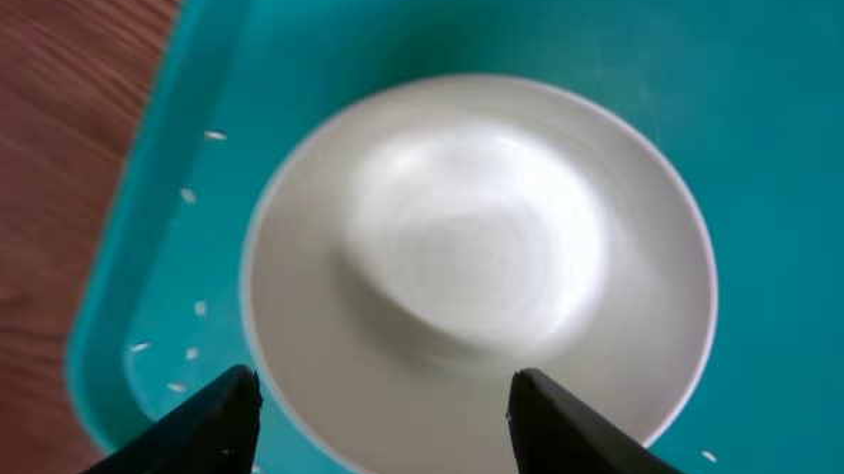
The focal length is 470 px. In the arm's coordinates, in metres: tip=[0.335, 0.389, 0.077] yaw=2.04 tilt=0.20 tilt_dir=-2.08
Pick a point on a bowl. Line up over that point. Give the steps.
Bowl: pixel (477, 247)
Going straight down, the gripper lands at: (406, 266)
Offset right in the picture ≈ 0.024 m
Offset up in the picture ≈ 0.007 m
Picture right, in the arm's axes = (cos(yaw), sin(yaw)) = (cos(2.04), sin(2.04)) = (-0.452, 0.892)
Picture up, in the arm's axes = (-sin(yaw), cos(yaw)) = (-0.892, -0.452)
Move = offset right × picture right + offset up × picture up = 0.024 × (-0.452, 0.892) + 0.007 × (-0.892, -0.452) = (-0.017, 0.018) m
New position = tip + move = (0.335, 0.389) + (-0.017, 0.018) = (0.318, 0.407) m
Length of the move = √((-0.017)² + 0.018²) = 0.025 m
Lined up to begin with (within 0.02 m)? 0.025 ≥ 0.02, so no
